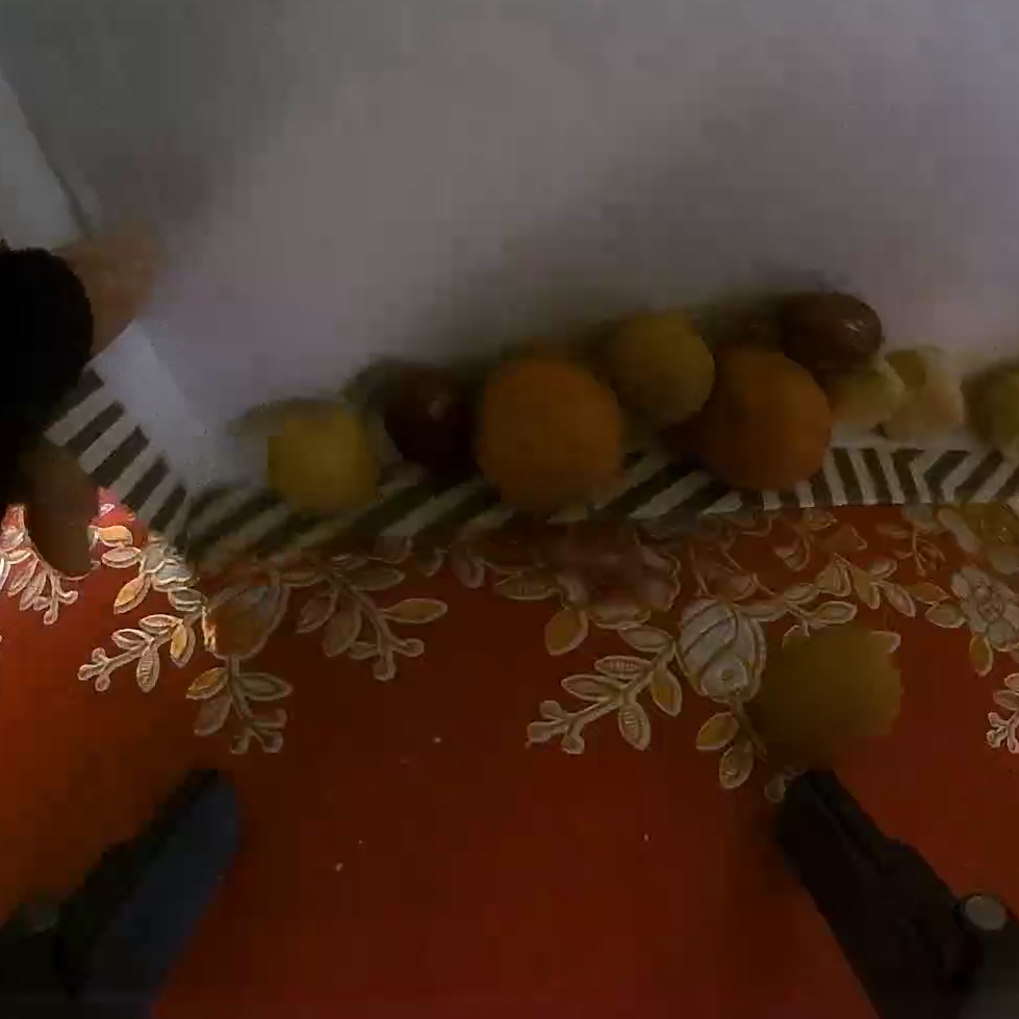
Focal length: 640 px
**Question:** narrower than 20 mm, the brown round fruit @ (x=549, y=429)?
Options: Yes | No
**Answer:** No

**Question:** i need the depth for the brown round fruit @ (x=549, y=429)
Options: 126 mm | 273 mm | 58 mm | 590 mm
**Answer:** 126 mm

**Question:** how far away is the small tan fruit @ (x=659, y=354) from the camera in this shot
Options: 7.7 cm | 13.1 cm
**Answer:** 13.1 cm

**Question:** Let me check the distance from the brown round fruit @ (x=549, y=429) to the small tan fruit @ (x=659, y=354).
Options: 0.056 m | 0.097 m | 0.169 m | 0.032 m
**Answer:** 0.032 m

